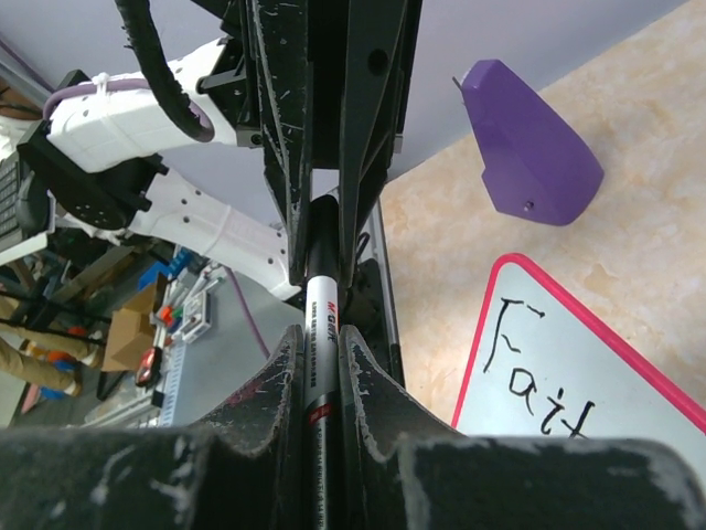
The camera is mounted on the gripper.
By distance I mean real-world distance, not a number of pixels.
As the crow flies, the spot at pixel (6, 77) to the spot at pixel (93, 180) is 41.2 centimeters.
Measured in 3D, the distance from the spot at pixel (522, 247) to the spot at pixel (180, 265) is 78.2 centimeters.
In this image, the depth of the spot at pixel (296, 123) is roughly 17.1 centimeters.
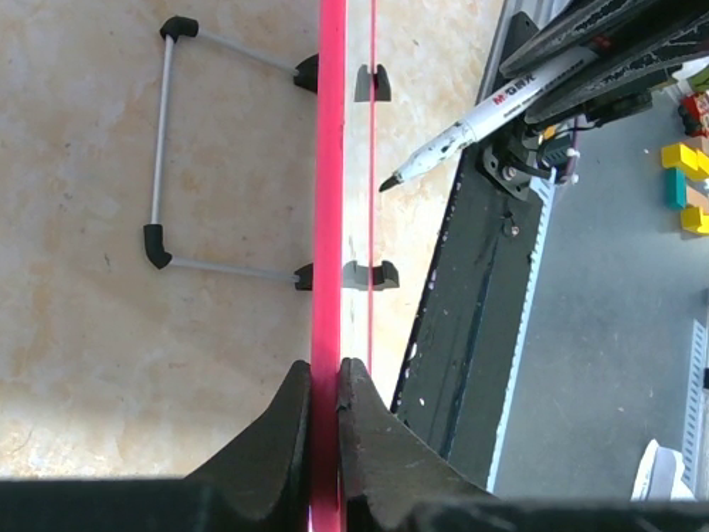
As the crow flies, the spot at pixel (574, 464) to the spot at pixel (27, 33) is 57.2 centimeters.
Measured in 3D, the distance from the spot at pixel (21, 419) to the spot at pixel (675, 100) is 92.2 centimeters.
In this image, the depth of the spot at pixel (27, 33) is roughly 32.3 centimeters.
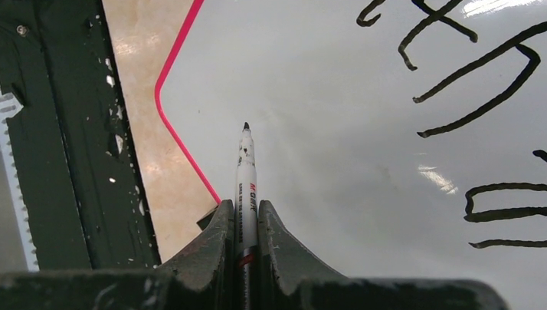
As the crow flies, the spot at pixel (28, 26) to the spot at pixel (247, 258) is 35.2 centimeters.
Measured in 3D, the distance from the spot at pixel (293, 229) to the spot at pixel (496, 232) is 12.1 centimeters.
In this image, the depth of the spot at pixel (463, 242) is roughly 15.8 centimeters.
